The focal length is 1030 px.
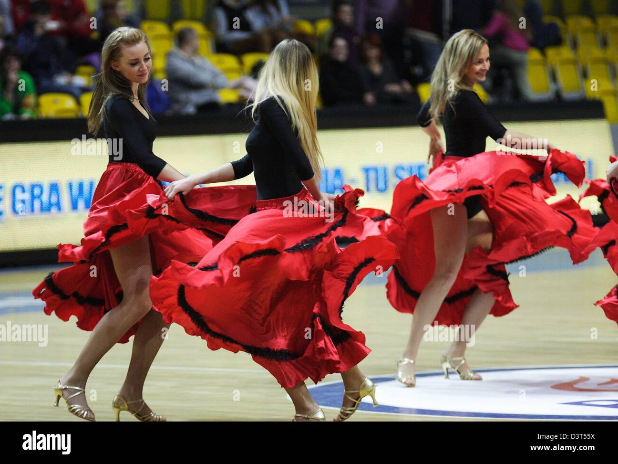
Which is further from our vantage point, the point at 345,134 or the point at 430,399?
the point at 345,134

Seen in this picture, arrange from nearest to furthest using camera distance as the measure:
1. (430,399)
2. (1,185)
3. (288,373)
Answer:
1. (288,373)
2. (430,399)
3. (1,185)

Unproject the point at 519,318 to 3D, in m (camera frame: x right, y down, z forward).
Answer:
(1.57, 0.64, 7.70)

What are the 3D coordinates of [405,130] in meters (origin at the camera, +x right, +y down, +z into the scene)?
(1.09, -1.15, 11.61)

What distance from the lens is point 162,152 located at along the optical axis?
10.6 meters

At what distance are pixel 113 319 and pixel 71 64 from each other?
25.0 feet

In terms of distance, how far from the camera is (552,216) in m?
5.61

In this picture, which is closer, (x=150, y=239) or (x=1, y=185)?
(x=150, y=239)

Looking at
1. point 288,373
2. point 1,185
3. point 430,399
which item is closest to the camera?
point 288,373

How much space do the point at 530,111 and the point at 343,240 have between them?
9.30ft

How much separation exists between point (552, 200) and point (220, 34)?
14.9 ft

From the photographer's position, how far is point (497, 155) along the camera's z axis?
5.56 m

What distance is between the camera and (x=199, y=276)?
13.4 ft

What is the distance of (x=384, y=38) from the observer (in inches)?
514

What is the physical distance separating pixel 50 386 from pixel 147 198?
5.41 feet

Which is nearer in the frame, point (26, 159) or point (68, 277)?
point (68, 277)

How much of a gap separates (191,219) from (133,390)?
830mm

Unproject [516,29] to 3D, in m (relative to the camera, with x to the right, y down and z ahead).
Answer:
(2.74, -2.67, 13.56)

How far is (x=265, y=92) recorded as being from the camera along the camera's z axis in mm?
4418

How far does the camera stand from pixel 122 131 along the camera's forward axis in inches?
182

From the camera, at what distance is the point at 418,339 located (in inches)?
219

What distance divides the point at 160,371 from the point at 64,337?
1501 millimetres
